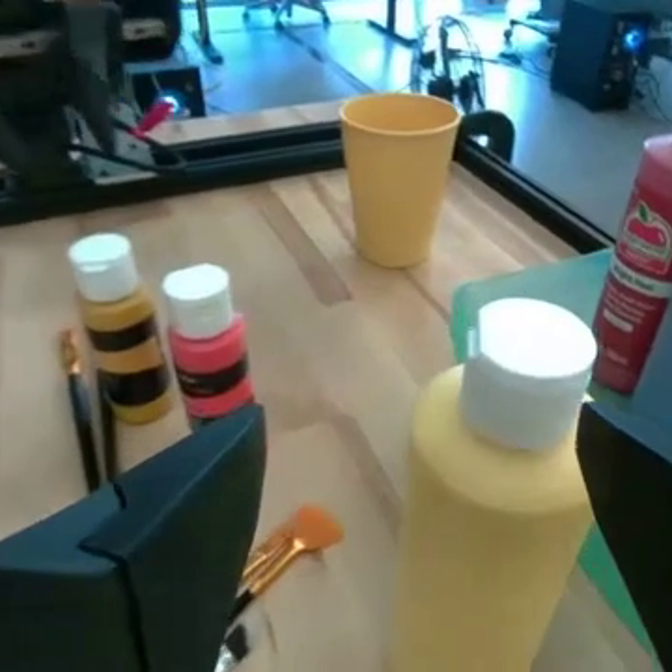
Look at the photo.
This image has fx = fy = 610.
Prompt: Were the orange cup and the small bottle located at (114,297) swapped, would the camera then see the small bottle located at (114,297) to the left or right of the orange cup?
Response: right

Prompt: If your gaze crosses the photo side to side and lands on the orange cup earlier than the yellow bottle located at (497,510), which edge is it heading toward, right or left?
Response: right

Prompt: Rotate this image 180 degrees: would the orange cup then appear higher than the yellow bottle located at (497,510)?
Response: no

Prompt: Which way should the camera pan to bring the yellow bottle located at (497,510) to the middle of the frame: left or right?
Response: right

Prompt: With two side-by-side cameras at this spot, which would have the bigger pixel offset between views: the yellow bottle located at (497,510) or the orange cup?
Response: the yellow bottle

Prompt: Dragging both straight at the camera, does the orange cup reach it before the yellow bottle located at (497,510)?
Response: no

